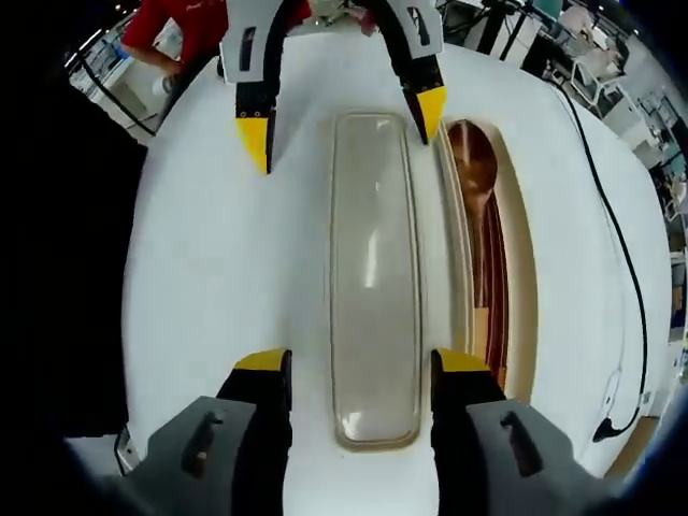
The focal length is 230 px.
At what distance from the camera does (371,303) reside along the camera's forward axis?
12.5 cm

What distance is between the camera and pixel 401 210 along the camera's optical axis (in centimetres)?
13.7

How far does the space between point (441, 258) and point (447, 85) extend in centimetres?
18.3

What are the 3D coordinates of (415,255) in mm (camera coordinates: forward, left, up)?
(131, -35, -2)

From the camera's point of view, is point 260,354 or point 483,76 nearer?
point 260,354

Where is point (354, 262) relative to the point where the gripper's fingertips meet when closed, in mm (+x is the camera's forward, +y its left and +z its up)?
(3, 12, 49)

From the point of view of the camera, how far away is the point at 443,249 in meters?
0.13

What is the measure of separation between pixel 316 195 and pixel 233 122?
0.12m

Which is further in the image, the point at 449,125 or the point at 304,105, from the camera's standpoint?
the point at 304,105

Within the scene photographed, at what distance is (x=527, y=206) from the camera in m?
0.14

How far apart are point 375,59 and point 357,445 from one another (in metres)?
0.34

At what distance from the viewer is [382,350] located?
118 millimetres

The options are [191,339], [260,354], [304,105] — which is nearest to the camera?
[260,354]

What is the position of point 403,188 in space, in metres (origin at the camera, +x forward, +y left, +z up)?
(0.141, -0.031, 0.041)

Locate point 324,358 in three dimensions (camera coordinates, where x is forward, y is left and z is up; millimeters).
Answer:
(119, 18, -61)

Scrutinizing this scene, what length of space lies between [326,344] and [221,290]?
0.08 m

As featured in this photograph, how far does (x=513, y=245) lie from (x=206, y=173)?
0.23m

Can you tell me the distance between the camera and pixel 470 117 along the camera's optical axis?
15.9 cm

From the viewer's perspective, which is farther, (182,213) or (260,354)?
(182,213)

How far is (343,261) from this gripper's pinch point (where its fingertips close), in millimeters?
53

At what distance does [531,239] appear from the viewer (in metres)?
0.11

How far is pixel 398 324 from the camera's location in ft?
0.40

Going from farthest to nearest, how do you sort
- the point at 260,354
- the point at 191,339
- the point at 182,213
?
1. the point at 182,213
2. the point at 191,339
3. the point at 260,354

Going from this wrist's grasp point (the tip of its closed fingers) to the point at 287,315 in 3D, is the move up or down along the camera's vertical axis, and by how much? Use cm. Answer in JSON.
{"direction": "up", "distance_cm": 1.8}

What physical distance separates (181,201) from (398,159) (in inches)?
6.92

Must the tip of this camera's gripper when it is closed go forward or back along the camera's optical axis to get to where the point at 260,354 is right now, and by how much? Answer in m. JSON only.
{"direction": "back", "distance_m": 0.034}

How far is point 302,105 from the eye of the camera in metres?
0.16
